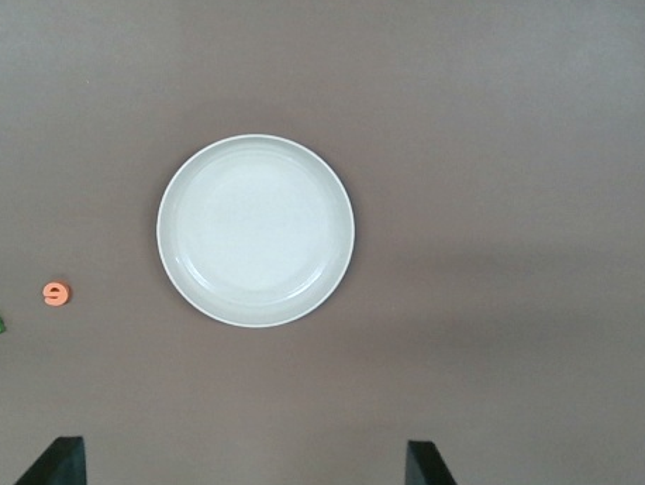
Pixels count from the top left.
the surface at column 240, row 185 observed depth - 55.3 cm.
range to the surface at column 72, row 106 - 52.4 cm.
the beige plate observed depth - 56.7 cm.
